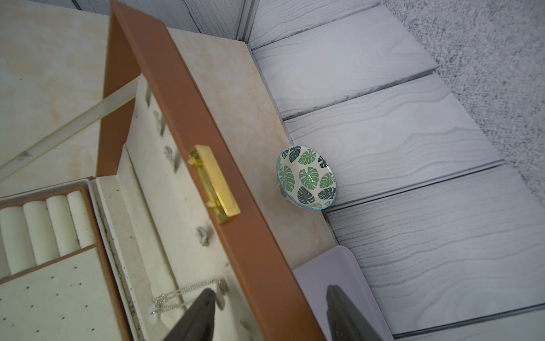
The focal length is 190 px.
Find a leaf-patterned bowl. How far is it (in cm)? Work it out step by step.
Position in the image: (307, 181)
Edge pixels: (279, 182), (332, 172)
Span in pixels = √((332 − 279)² + (182 − 172)²) = 54 px
Real span ≈ 10.6 cm
Distance = focal length × real span ÷ span in pixels = 190 × 10.6 ÷ 54 = 37.3 cm
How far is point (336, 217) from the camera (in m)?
0.379
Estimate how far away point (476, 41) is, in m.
0.225
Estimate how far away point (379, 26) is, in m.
0.287
